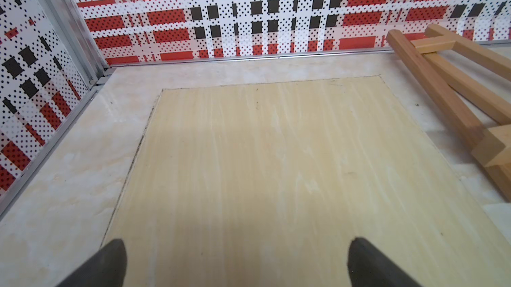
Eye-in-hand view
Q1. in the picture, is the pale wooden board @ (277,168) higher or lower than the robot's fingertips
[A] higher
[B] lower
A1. A

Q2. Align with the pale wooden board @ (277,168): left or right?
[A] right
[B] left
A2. A

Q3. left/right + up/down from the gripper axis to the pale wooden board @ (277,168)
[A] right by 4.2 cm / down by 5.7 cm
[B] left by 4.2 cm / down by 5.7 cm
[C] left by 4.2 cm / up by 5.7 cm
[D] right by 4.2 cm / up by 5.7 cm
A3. A

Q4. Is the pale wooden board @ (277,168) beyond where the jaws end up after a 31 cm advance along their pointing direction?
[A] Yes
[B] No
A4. B

